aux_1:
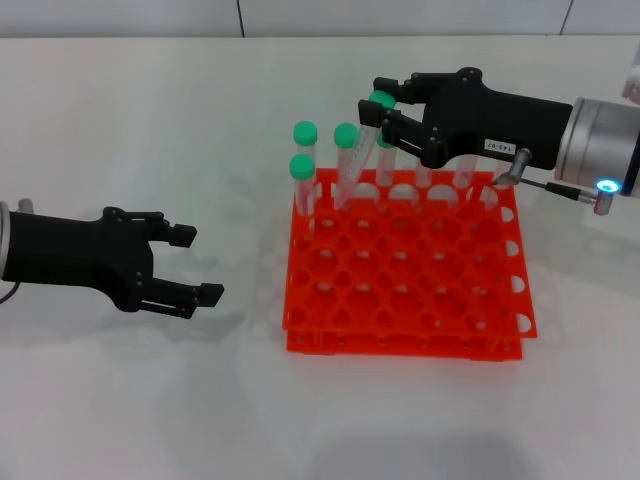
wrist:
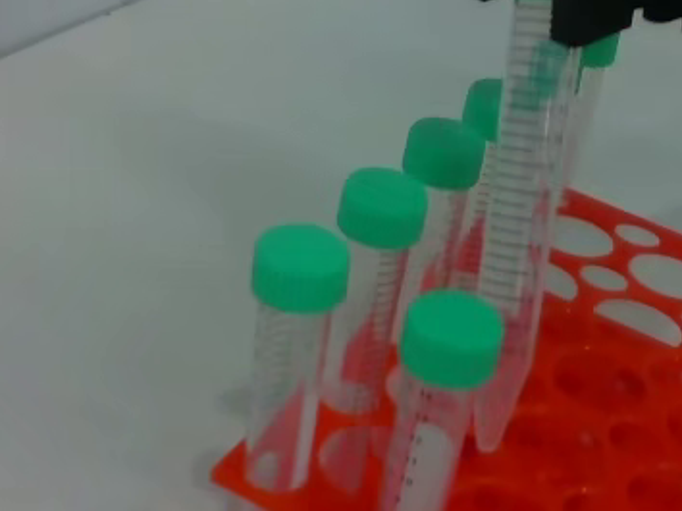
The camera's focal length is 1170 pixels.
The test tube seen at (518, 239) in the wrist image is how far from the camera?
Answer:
0.268 m
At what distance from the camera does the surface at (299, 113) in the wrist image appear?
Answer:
0.565 m
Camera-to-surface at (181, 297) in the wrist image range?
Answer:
0.426 m
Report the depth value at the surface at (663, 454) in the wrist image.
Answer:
0.311 m
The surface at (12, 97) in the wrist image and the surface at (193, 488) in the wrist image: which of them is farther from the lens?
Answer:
The surface at (12, 97) in the wrist image
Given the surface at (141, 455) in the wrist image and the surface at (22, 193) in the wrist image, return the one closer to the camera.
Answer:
The surface at (141, 455) in the wrist image
